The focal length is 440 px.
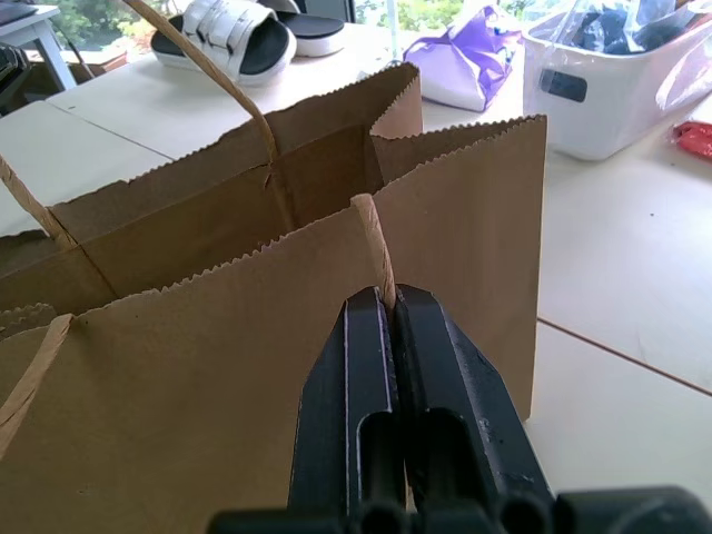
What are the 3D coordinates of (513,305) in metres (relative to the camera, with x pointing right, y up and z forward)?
(0.059, -0.014, 0.161)

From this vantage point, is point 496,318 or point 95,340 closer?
point 95,340

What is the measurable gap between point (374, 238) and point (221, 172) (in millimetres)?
142

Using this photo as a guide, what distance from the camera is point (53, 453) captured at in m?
0.102

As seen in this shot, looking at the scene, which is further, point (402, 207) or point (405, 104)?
point (405, 104)

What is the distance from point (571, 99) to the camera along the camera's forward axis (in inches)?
12.89

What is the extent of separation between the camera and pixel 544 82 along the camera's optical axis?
33.3 centimetres

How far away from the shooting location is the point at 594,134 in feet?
1.114

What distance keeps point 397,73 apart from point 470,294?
10.6 cm

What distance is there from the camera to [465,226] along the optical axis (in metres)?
0.128

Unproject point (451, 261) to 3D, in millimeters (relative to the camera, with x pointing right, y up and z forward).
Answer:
(29, 2, 131)

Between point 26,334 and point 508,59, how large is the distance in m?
0.482

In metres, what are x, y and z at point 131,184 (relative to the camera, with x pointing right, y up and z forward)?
(-0.113, 0.043, 0.223)

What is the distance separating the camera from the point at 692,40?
0.329m

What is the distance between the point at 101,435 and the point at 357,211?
8.3cm

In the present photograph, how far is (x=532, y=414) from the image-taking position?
21.7 centimetres

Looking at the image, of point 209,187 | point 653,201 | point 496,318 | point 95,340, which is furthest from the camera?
point 653,201

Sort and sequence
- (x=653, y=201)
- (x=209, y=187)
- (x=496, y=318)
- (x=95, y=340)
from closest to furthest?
(x=95, y=340), (x=496, y=318), (x=209, y=187), (x=653, y=201)

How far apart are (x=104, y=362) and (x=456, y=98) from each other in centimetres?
40.9

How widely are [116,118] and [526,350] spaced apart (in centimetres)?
56.9

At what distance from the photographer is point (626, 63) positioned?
302 mm

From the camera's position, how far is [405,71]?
189 millimetres

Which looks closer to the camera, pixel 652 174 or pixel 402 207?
pixel 402 207
